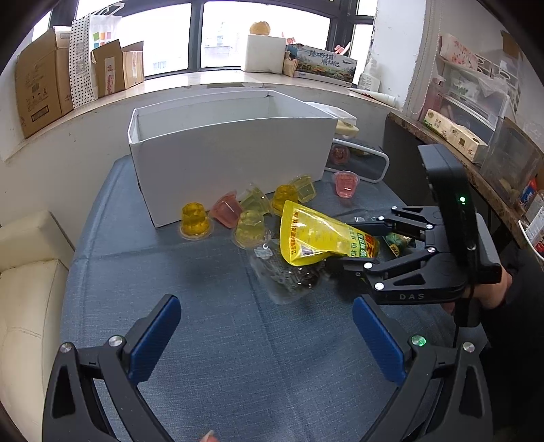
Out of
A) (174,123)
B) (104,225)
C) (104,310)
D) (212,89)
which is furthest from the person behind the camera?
(212,89)

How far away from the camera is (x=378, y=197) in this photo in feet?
1.14

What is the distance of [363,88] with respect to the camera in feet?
2.12

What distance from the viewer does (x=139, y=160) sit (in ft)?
0.58

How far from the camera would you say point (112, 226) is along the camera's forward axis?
24.1 centimetres

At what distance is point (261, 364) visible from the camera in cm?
16.0

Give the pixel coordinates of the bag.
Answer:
(316, 234)

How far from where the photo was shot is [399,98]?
0.56 meters

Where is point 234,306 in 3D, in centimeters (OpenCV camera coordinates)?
(-3.3, 7.0, 19.4)

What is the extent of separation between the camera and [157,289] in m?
0.19

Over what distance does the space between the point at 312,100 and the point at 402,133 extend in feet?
1.47

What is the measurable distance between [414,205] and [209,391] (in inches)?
54.90

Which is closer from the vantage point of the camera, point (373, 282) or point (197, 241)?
point (373, 282)

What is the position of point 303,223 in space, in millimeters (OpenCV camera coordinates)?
(40, -14, 236)

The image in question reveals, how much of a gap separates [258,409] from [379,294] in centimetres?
13.9

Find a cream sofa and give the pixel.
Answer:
(27, 272)

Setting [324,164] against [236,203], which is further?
[324,164]

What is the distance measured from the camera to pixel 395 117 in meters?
0.54

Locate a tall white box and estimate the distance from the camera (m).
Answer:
(231, 143), 0.223 m

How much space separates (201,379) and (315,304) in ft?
0.44

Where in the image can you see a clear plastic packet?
[289,275]
